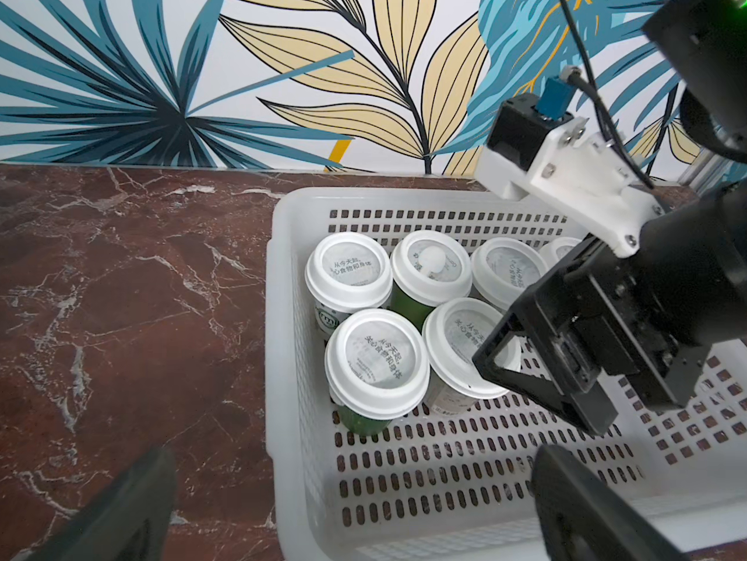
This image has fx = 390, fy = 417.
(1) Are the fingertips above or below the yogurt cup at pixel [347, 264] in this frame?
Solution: below
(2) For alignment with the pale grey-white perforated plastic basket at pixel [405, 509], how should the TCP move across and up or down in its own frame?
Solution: right by 1.5 in and down by 7.7 in
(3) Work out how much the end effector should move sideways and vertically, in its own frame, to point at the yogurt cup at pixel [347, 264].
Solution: left by 0.1 in and down by 3.0 in
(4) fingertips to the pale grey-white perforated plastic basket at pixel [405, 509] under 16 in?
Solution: yep
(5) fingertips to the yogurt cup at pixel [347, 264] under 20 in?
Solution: yep
